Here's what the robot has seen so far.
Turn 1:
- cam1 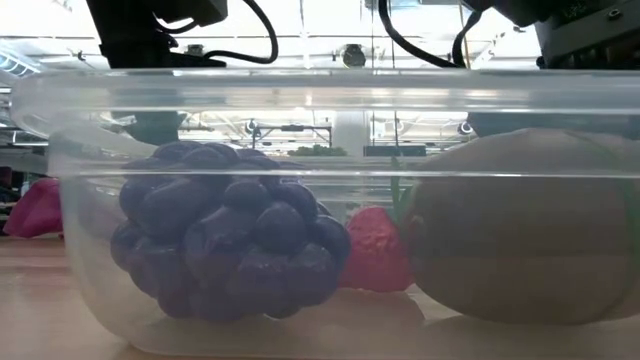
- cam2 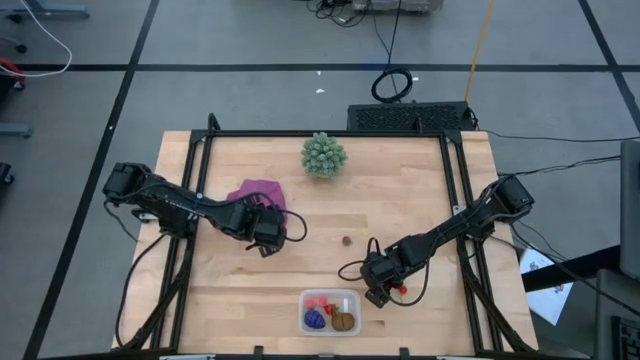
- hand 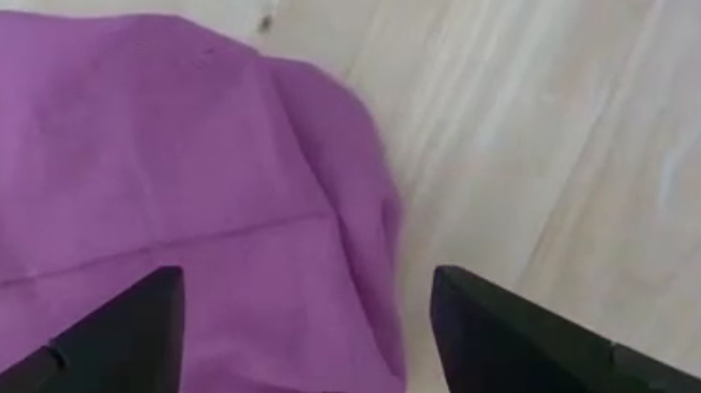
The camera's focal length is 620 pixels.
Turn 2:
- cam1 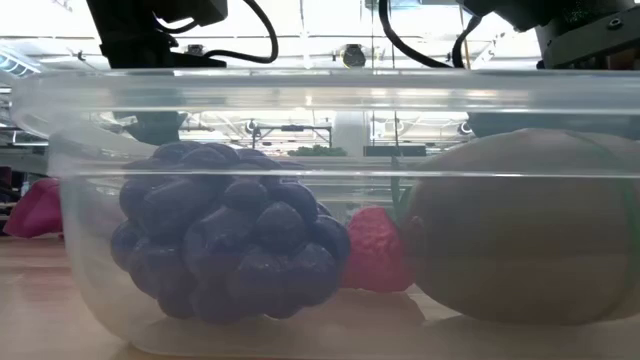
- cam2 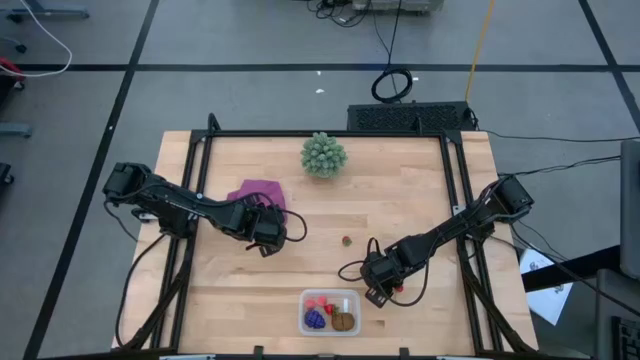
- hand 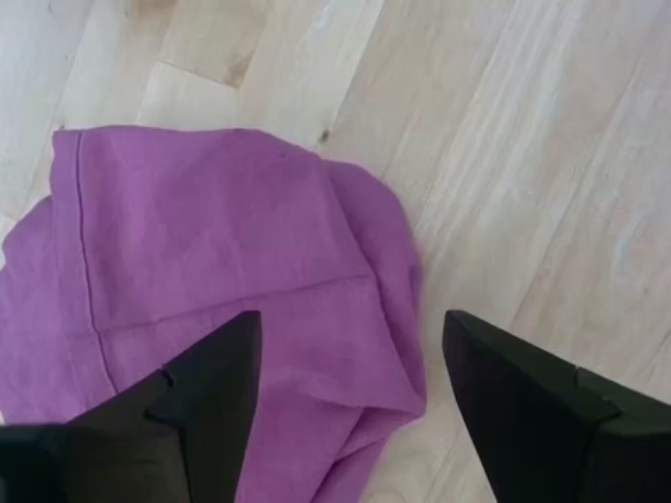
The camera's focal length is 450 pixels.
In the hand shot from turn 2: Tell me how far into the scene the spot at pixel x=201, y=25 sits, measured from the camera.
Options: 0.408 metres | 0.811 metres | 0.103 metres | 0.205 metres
0.205 metres
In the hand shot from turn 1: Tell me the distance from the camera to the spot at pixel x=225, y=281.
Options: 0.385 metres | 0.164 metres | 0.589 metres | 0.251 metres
0.164 metres
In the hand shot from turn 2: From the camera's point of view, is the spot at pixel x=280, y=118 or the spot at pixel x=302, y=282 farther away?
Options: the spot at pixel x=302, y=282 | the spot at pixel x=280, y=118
the spot at pixel x=280, y=118
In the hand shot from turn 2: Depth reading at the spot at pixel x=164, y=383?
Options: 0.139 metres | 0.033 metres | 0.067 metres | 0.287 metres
0.067 metres
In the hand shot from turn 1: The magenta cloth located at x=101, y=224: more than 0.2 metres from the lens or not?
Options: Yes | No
No
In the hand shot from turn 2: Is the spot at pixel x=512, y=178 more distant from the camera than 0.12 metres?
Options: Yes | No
Yes
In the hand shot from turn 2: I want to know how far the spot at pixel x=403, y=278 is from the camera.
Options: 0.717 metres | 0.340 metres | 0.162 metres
0.162 metres
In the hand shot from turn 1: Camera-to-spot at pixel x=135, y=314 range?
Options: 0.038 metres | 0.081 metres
0.081 metres
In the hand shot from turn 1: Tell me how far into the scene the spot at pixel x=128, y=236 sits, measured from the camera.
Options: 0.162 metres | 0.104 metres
0.162 metres
